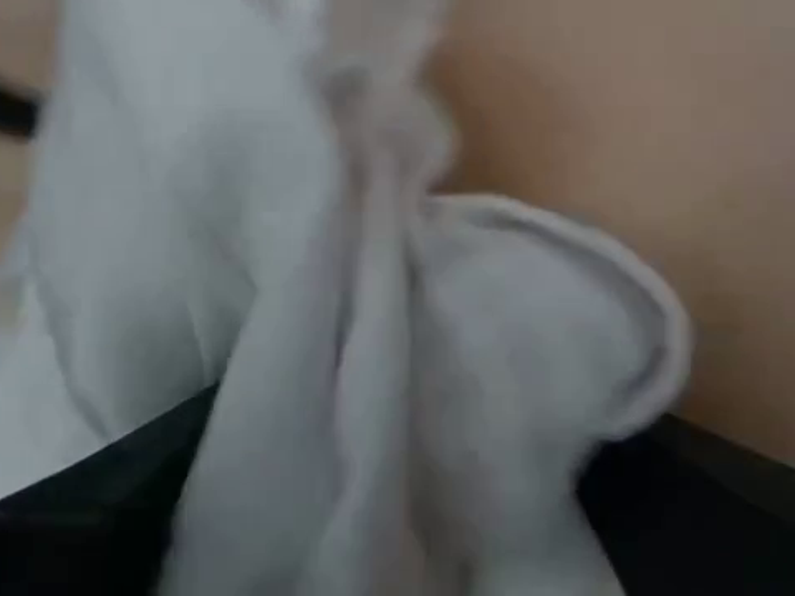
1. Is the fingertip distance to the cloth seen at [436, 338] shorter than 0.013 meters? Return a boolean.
false
